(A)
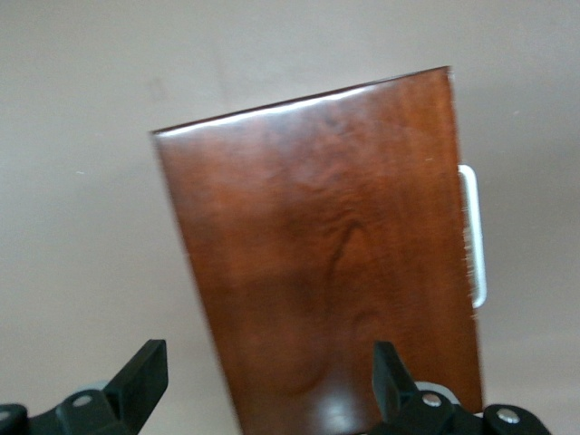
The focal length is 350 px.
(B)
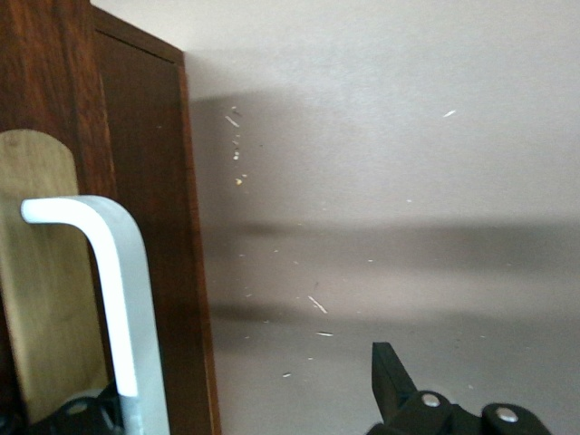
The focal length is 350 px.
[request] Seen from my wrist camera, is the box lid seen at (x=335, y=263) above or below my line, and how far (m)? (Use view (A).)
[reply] Up 0.010 metres.
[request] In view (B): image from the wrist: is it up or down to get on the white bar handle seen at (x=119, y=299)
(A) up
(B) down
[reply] A
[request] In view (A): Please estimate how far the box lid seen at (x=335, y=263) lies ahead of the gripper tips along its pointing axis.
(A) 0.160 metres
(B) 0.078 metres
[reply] A
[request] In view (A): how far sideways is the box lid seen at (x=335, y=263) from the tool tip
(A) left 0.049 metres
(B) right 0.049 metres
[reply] B
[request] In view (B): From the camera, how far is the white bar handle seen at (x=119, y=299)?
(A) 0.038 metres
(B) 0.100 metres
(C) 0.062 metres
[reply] B
